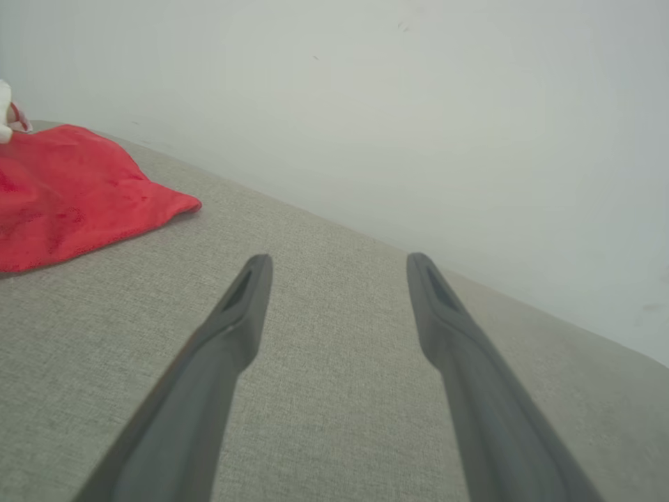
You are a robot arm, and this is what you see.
The spot at (x=234, y=234) appears at a camera distance of 0.352 m.
Along the camera's viewing axis, the spot at (x=359, y=471) is 0.215 m out.
Checking the spot at (x=657, y=394) against the spot at (x=83, y=213), the farther from the camera turns out to be the spot at (x=657, y=394).
Of the pair the spot at (x=265, y=199) and the spot at (x=461, y=143), the one farther out is the spot at (x=461, y=143).
The spot at (x=440, y=211) sits 0.642 m from the camera.
The vector from the spot at (x=234, y=234) to the spot at (x=440, y=211) has a length of 0.424 m.
